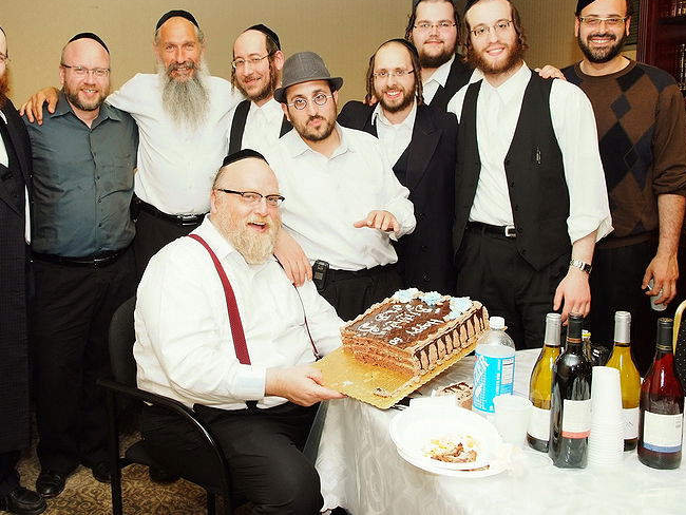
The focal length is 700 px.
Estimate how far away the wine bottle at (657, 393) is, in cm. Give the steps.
Edge pixels: (667, 318), (658, 469)
Physical size ≈ 30.9 cm
Apparent size = √((667 − 658)² + (469 − 318)²) = 151 px
Depth = focal length × physical size ÷ apparent size = 700 × 30.9 ÷ 151 = 143.2 cm
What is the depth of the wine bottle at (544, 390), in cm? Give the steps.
Edge pixels: (553, 312), (533, 448)
Physical size ≈ 29.8 cm
Apparent size = √((553 − 533)² + (448 − 312)²) = 137 px
Depth = focal length × physical size ÷ apparent size = 700 × 29.8 ÷ 137 = 152.3 cm
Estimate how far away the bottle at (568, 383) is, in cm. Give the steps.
Edge pixels: (575, 315), (570, 469)
Physical size ≈ 31.5 cm
Apparent size = √((575 − 570)² + (469 − 315)²) = 154 px
Depth = focal length × physical size ÷ apparent size = 700 × 31.5 ÷ 154 = 143.2 cm
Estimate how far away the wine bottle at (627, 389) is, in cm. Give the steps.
Edge pixels: (615, 312), (636, 447)
Physical size ≈ 29.6 cm
Apparent size = √((636 − 615)² + (447 − 312)²) = 137 px
Depth = focal length × physical size ÷ apparent size = 700 × 29.6 ÷ 137 = 151.2 cm
